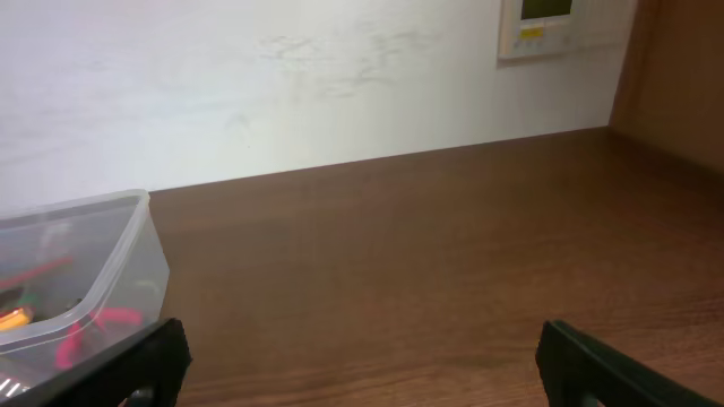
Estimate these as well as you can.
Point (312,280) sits 37.7 cm from the camera.
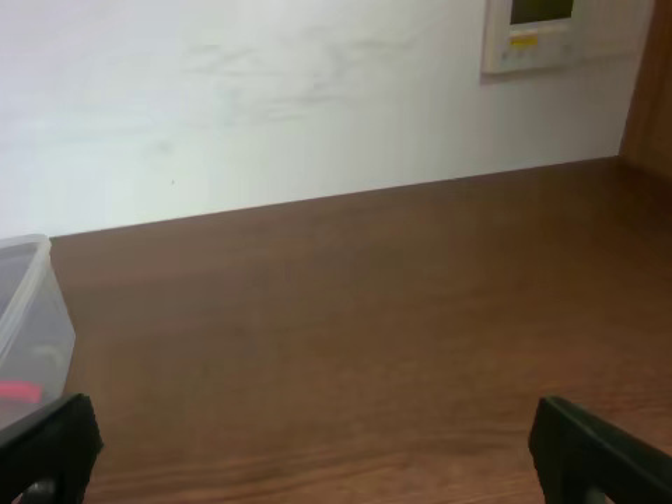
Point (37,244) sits 34.0 cm from the camera.
